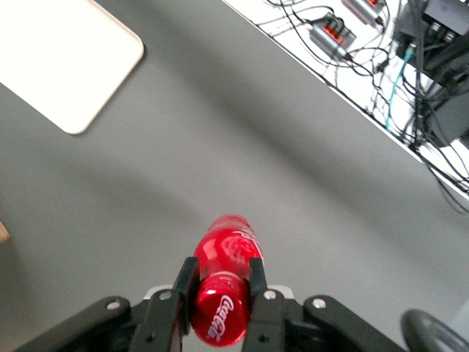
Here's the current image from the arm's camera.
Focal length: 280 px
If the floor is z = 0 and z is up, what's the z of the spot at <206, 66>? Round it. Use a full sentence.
Relative to the floor, the height of the spot at <206, 66> is 0 centimeters.
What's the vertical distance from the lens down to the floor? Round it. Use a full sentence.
The lens's height over the floor is 65 centimeters.
